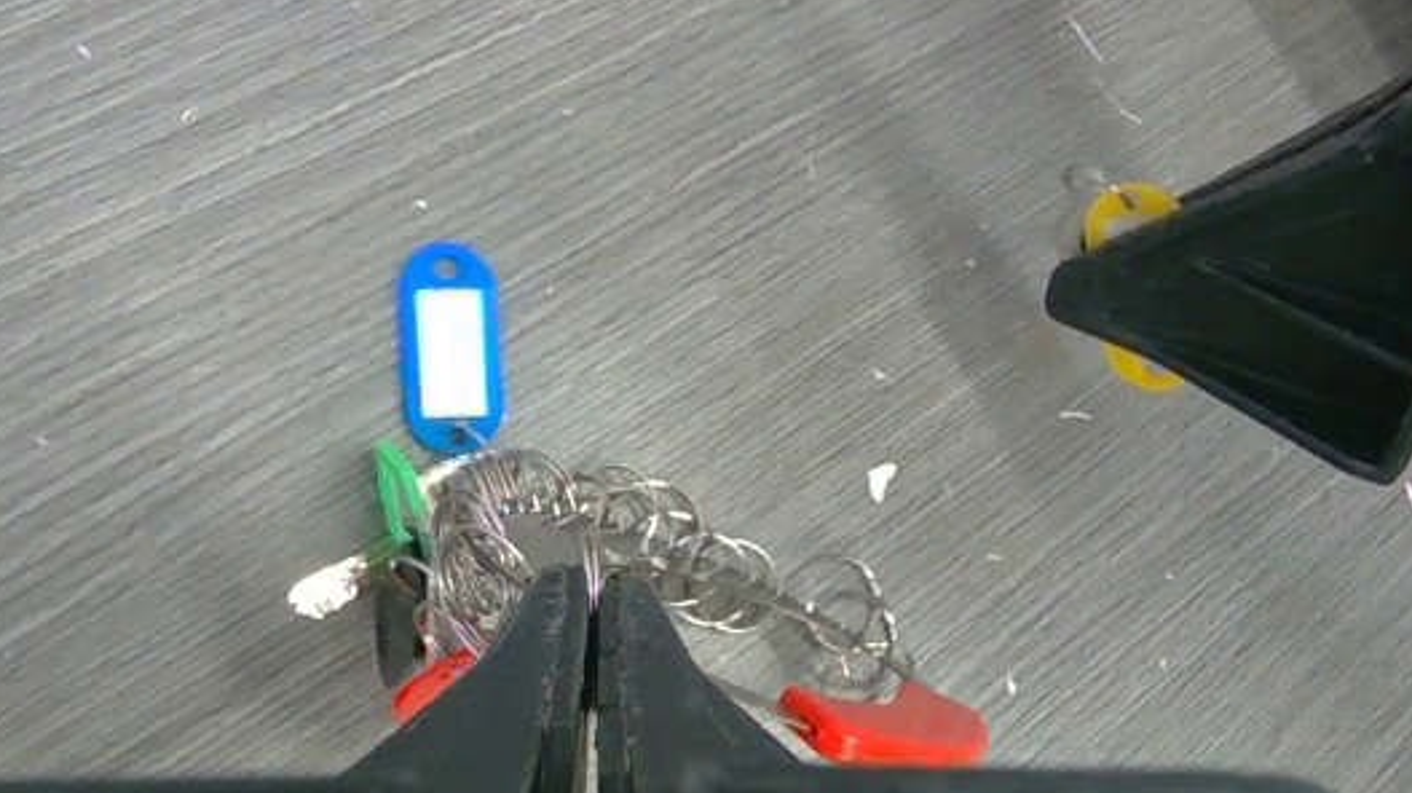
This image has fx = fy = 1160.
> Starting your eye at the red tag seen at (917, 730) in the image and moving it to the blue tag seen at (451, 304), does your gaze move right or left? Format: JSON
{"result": "left"}
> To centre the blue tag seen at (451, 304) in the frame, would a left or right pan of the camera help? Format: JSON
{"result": "left"}
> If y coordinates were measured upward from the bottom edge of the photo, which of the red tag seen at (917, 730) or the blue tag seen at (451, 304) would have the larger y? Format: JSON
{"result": "the blue tag"}
